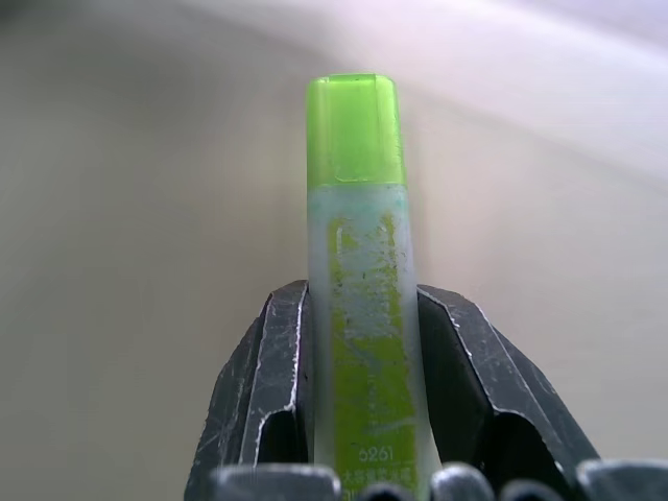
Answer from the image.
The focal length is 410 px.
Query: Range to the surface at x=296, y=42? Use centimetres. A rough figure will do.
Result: That's 14 cm.
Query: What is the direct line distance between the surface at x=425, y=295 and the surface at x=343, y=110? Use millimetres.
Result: It's about 49 mm.
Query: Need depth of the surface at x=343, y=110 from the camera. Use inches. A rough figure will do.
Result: Close to 4 in.
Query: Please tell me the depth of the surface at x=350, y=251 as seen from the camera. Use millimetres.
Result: It's about 89 mm away.
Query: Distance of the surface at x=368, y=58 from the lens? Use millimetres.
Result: Roughly 137 mm.
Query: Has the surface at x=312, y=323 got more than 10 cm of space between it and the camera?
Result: No
